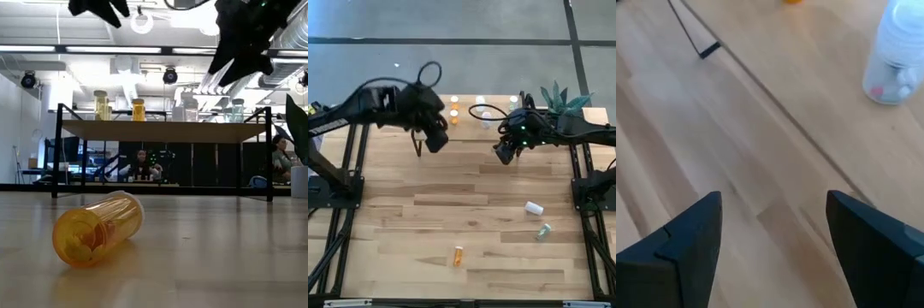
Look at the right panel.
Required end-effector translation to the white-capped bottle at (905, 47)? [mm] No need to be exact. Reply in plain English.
66 mm to the right, 58 mm up and 53 mm forward in the hand's frame.
